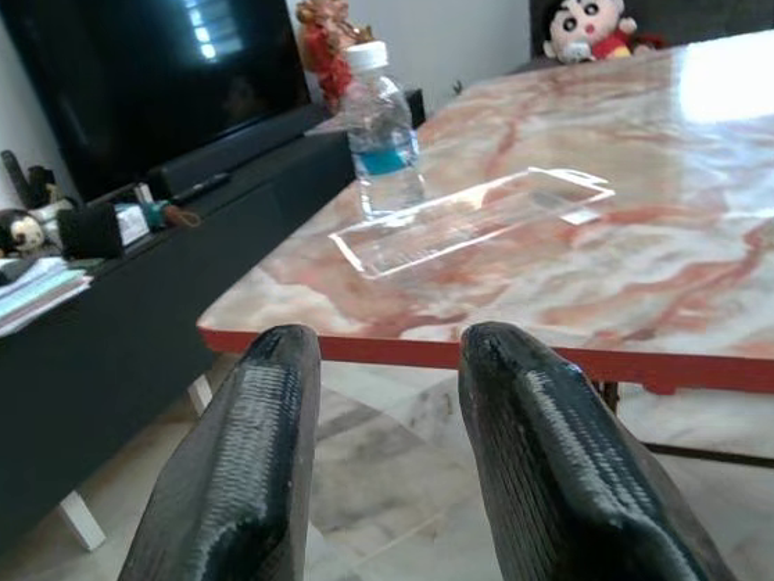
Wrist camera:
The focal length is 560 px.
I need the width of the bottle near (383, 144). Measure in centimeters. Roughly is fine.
5 centimeters.
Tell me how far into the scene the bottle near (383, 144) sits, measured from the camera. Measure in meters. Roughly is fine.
0.44 meters.
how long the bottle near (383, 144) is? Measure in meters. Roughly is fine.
0.13 meters.
